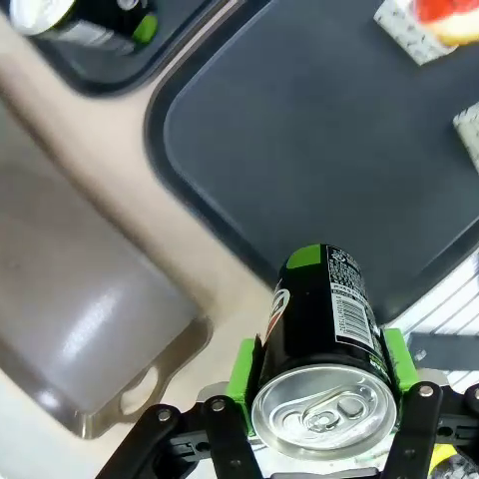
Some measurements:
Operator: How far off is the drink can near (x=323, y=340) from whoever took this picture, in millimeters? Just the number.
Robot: 119
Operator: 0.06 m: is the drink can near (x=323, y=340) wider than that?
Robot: no
